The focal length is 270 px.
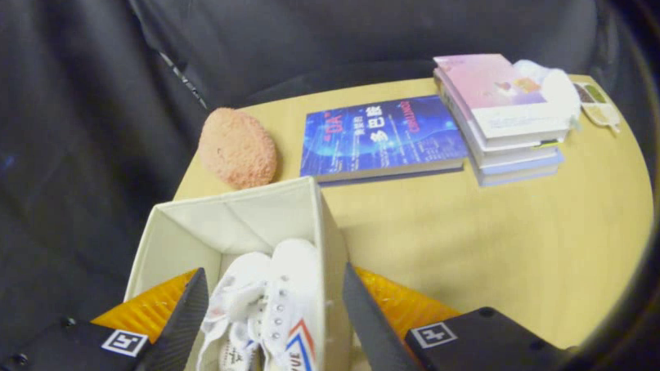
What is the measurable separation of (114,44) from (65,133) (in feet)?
0.916

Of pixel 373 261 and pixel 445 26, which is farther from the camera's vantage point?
pixel 445 26

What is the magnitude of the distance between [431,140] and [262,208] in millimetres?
287

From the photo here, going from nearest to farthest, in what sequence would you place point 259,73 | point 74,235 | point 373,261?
point 373,261 → point 74,235 → point 259,73

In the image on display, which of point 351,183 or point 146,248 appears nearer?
point 146,248

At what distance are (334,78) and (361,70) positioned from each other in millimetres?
81

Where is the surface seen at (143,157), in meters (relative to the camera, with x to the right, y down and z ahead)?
(-0.498, -0.084, 0.595)

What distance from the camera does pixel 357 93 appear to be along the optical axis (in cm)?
58.1

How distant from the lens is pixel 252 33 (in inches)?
22.01

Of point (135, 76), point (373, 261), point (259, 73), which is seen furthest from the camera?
point (259, 73)

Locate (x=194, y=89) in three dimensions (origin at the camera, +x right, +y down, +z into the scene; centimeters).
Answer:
(-39.9, -33.5, 68.5)

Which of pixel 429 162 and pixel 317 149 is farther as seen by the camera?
pixel 317 149

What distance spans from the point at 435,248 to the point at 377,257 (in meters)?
0.079

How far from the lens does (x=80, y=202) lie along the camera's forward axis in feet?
1.332

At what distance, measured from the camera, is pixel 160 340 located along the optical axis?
0.063 m

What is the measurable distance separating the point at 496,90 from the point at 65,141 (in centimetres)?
83.9

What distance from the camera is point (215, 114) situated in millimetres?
444

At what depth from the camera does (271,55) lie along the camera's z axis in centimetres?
62.2

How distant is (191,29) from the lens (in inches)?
20.14

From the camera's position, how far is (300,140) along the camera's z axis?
0.522m

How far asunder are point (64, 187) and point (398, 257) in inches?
25.79

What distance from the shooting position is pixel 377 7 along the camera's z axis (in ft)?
1.672

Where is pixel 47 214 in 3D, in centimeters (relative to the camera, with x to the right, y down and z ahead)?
(-57.0, 8.4, 31.8)
